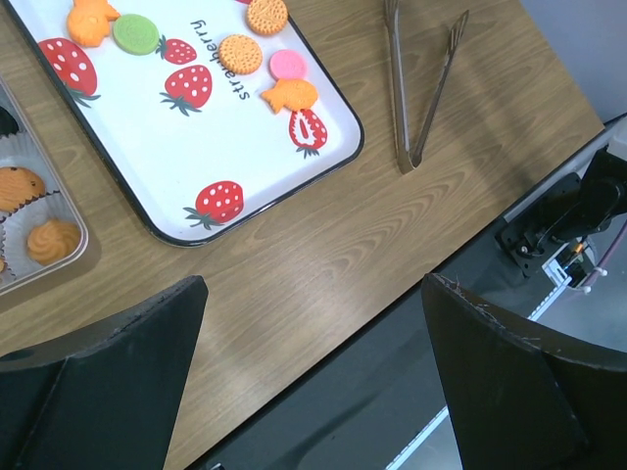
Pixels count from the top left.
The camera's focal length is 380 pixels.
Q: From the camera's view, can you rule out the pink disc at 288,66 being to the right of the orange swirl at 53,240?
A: no
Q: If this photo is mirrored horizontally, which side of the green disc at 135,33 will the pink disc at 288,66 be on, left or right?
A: left
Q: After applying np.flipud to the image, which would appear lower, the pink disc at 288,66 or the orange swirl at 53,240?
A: the pink disc
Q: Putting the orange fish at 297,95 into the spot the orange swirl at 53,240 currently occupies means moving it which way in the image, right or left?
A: left
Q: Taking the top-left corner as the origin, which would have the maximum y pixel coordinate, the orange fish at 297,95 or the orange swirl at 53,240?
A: the orange swirl
